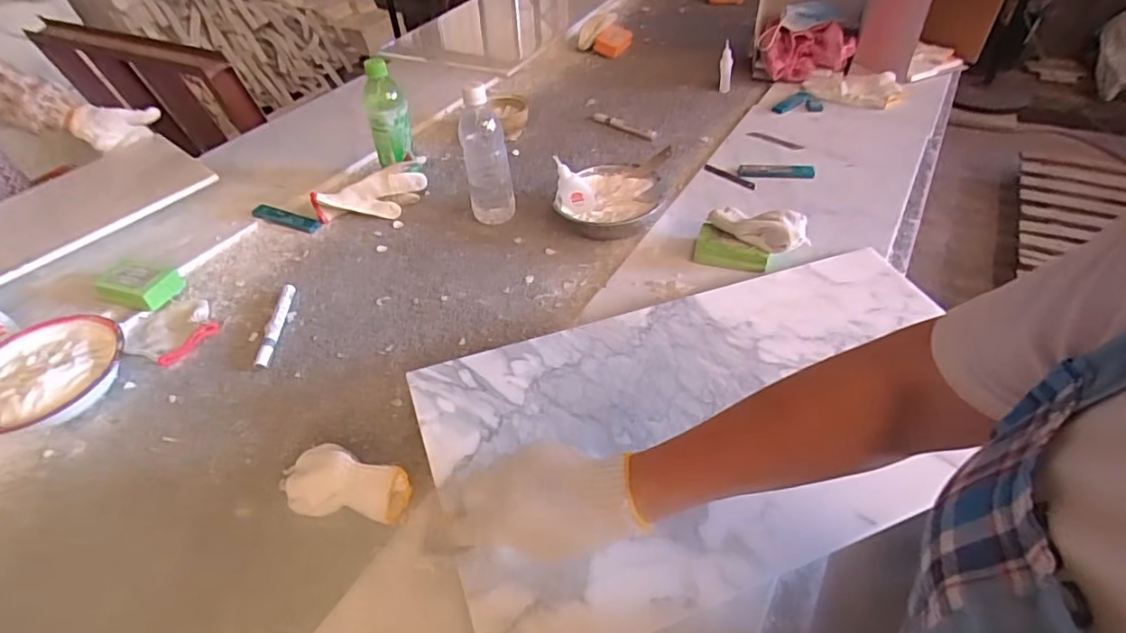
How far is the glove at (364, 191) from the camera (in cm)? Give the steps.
Opposite edges: (318, 218), (427, 180)
Physical span parallel to the image plane ≈ 17.9 cm
Span in the image = √((427 - 318)² + (218 - 180)²) = 115 px
Focal length ≈ 580 px
Depth = focal length × physical span / span in the image = 580 × 17.9 / 115 = 90.3 cm
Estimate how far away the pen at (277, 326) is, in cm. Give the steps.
Opposite edges: (292, 285), (258, 368)
Physical span parallel to the image plane ≈ 11.4 cm
Span in the image = √((292 - 258)² + (368 - 285)²) = 90 px
Depth = focal length × physical span / span in the image = 580 × 11.4 / 90 = 73.5 cm
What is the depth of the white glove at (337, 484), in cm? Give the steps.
Opposite edges: (279, 483), (412, 497)
Physical span parallel to the image plane ≈ 12.5 cm
Span in the image = √((412 - 279)² + (497 - 483)²) = 134 px
Depth = focal length × physical span / span in the image = 580 × 12.5 / 134 = 54.1 cm
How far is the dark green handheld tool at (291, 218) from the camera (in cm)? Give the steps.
Opposite edges: (253, 209), (319, 228)
Physical span parallel to the image plane ≈ 10.8 cm
Span in the image = √((319 - 253)² + (228 - 209)²) = 69 px
Depth = focal length × physical span / span in the image = 580 × 10.8 / 69 = 90.8 cm
